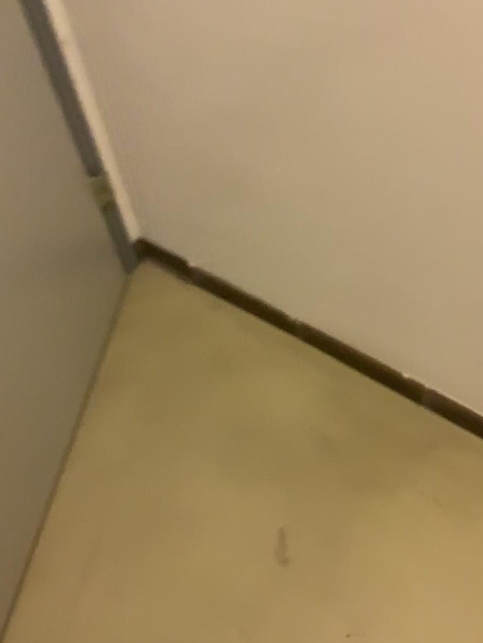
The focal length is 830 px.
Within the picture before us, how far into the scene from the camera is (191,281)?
160 centimetres

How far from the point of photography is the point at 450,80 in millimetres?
859

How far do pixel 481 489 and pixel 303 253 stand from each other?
47 cm

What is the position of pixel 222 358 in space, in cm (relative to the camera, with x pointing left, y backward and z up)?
(3, -151, -7)

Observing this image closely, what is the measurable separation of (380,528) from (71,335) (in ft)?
1.96

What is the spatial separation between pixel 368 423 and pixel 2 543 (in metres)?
0.61

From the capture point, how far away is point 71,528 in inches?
53.5

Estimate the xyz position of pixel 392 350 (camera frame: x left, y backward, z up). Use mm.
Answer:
(-246, -1352, -48)

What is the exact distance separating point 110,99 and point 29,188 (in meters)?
0.20

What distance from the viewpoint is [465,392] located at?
1312 mm

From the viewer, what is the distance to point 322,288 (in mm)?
1338

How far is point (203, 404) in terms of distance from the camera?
4.79 feet

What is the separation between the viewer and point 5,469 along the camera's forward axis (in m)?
1.23

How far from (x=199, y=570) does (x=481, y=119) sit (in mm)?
796

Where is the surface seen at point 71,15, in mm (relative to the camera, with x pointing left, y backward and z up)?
(243, -1206, 440)

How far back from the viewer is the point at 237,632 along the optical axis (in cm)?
123

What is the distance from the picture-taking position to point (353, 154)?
104cm

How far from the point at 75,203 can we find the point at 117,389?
340 mm
